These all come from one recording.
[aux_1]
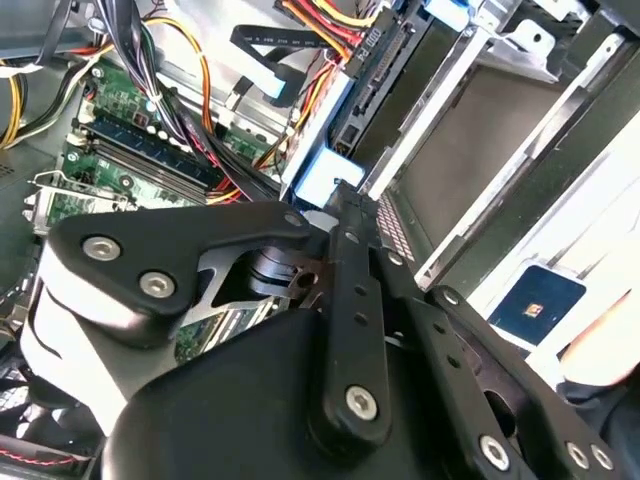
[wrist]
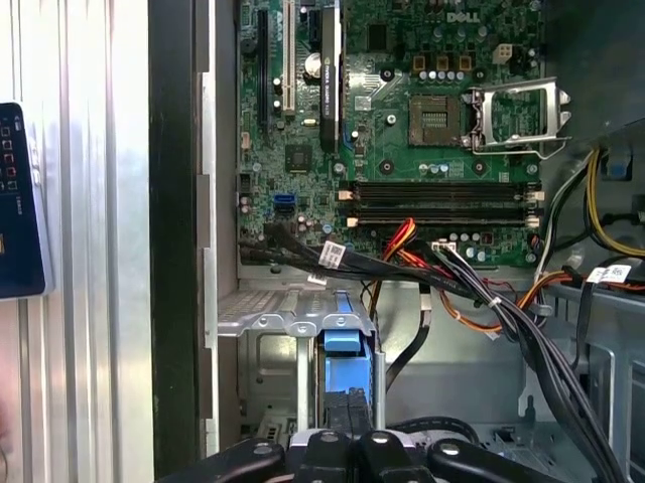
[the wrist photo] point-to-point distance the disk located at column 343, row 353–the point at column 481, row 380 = 21.3 cm
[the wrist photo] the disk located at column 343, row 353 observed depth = 19.0 cm
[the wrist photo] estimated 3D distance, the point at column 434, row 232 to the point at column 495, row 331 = 9.3 cm
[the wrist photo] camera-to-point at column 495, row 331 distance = 31.7 cm
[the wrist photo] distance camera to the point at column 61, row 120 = 33.7 cm
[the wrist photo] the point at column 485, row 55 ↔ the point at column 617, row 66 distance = 9.7 cm
